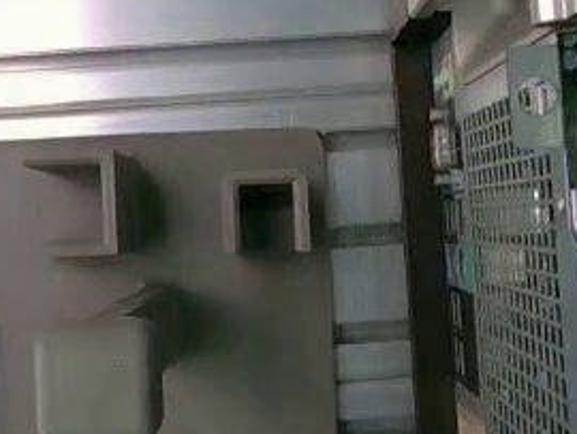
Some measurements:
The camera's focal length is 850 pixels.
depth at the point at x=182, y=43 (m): 0.348
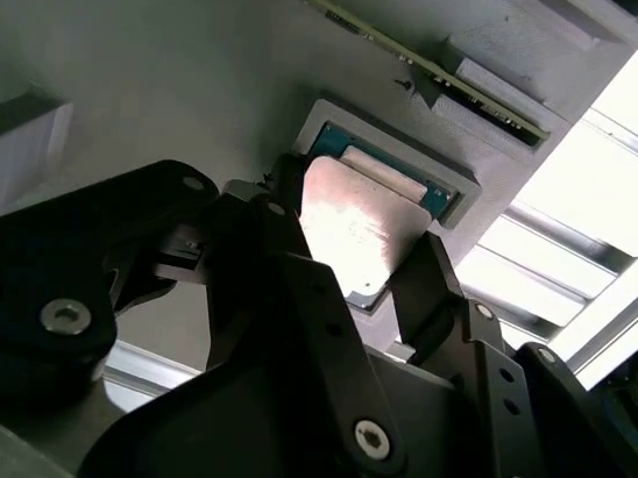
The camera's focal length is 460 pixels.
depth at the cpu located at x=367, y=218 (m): 0.147
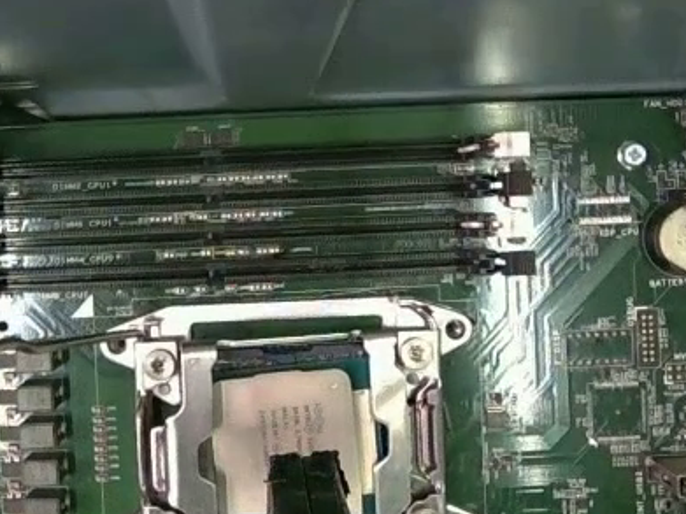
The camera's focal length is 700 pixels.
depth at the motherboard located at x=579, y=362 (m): 0.208
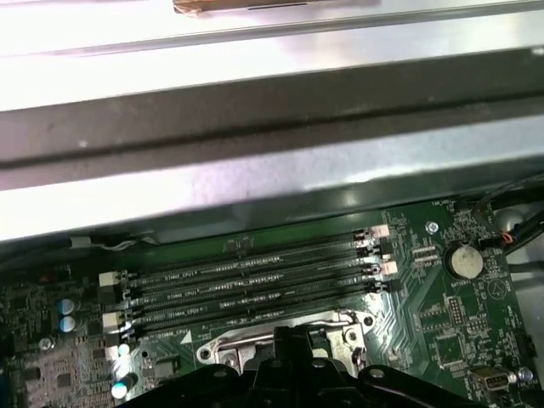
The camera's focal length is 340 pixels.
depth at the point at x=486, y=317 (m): 0.203
